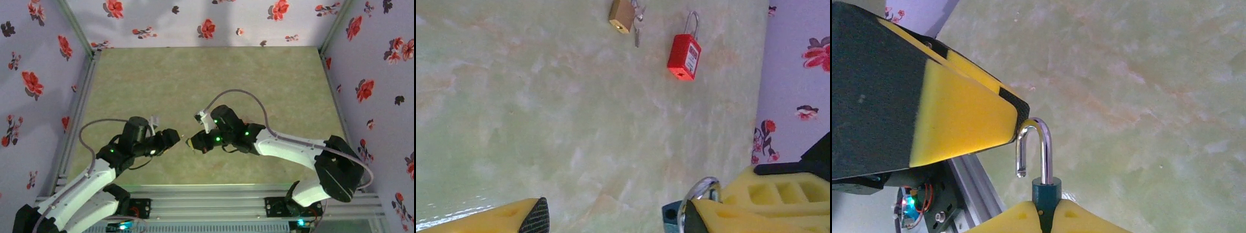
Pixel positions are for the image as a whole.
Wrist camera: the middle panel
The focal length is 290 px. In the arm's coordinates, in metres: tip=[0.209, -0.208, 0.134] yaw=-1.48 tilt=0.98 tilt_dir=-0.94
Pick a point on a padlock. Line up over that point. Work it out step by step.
Padlock: at (674, 222)
Where the gripper would land: (456, 143)
Gap right in the image ≈ 0.030 m
Gap up in the image ≈ -0.019 m
Image right, in the arm's axes = (cos(yaw), sin(yaw)) = (cos(-1.48), sin(-1.48)) = (0.091, -0.996)
Image up, in the arm's axes = (-sin(yaw), cos(yaw)) = (0.996, 0.091)
Move = gap right × image right + gap up × image up = 0.030 × (0.091, -0.996) + (-0.019) × (0.996, 0.091) = (-0.016, -0.032) m
Target = tip + move = (0.209, -0.208) + (-0.016, -0.032) = (0.193, -0.240) m
Distance to move = √((-0.016)² + (-0.032)²) = 0.036 m
Lined up already (within 0.02 m)? 0.036 ≥ 0.02, so no
